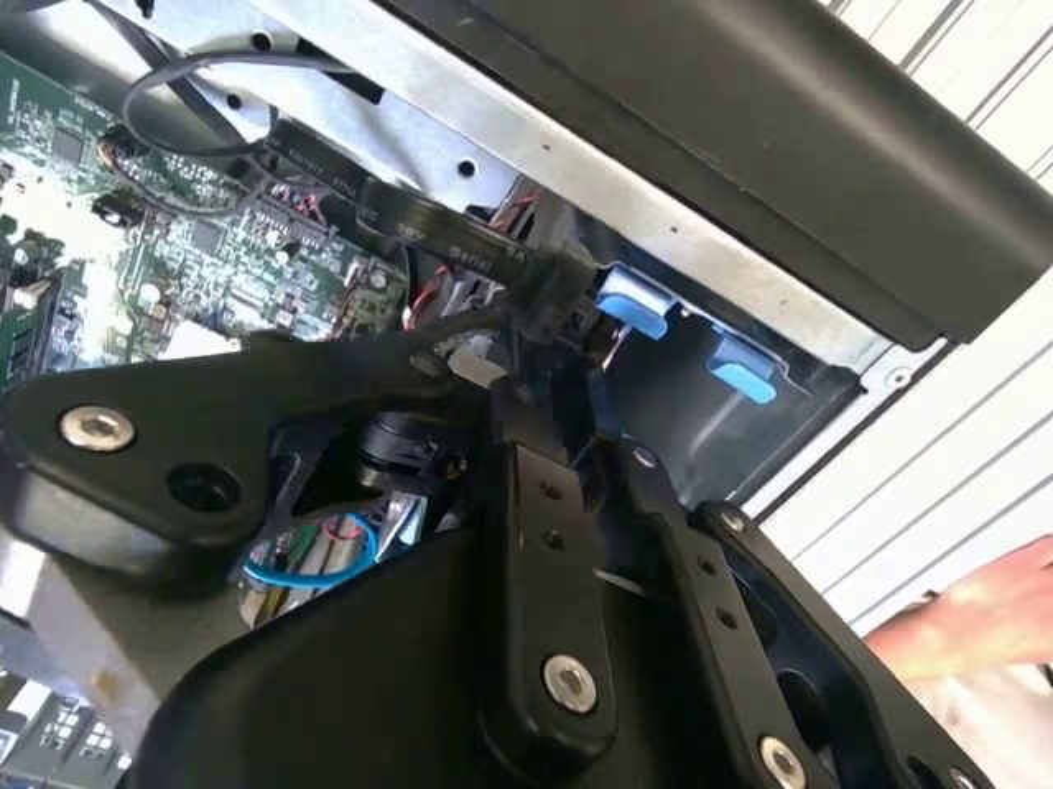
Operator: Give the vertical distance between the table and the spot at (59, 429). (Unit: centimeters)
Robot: About 23.0 cm
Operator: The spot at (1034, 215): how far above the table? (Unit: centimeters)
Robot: About 15.9 cm
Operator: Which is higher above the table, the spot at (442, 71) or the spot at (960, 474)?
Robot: The spot at (442, 71)
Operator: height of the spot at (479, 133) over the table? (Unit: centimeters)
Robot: About 16.2 cm
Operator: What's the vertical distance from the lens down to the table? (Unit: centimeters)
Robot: About 28.2 cm
